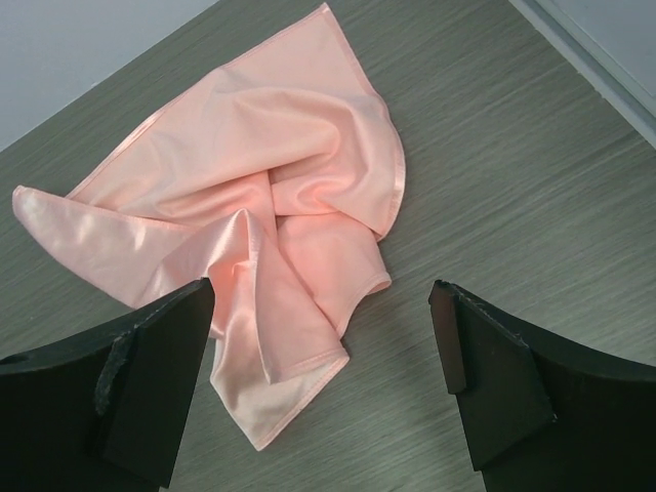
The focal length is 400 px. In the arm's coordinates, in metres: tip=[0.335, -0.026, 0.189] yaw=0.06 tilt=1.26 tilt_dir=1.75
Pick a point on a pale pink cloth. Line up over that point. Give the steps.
Pale pink cloth: at (258, 185)
Going straight down, the gripper lands at: (403, 346)
Error right in the picture ≈ -0.116 m
Error up in the picture ≈ 0.141 m
Picture right, in the arm's axes = (cos(yaw), sin(yaw)) = (cos(0.06), sin(0.06)) = (0.998, 0.060)
Picture up, in the arm's axes = (-sin(yaw), cos(yaw)) = (-0.060, 0.998)
Move = error right · picture right + error up · picture up = -0.116 · (0.998, 0.060) + 0.141 · (-0.060, 0.998) = (-0.124, 0.134) m
Target = tip + move = (0.335, -0.026) + (-0.124, 0.134) = (0.211, 0.108) m
Length of the move = √((-0.124)² + 0.134²) = 0.183 m
Lined up before moving (within 0.02 m)? 0.183 ≥ 0.02, so no
